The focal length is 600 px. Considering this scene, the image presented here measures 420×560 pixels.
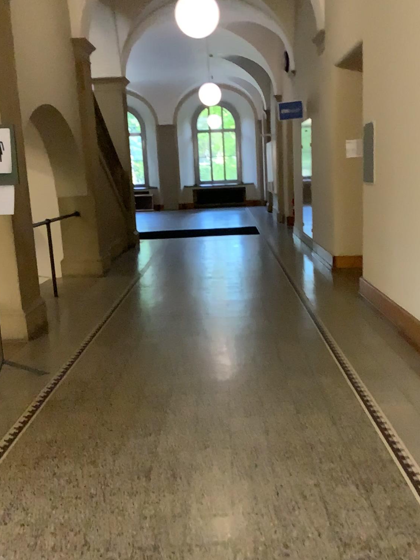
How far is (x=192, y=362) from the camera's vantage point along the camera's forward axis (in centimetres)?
457

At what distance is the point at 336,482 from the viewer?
9.06ft

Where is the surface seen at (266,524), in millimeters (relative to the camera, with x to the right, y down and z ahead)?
(232, 1006, 2462)

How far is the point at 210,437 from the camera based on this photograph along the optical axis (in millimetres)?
3302

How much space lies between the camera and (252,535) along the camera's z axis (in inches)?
94.2

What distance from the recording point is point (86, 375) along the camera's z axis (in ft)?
14.3

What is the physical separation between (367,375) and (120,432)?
173 centimetres

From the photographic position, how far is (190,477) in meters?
2.89

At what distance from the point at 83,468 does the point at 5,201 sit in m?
2.14

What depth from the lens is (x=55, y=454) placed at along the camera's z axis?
10.5 ft

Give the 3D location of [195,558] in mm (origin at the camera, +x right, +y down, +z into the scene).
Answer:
(-52, 1055, 2278)

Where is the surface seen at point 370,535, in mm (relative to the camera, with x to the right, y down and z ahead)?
(632, 1009, 2348)

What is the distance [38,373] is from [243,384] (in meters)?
1.54

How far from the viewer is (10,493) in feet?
9.27

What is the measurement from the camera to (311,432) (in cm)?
330
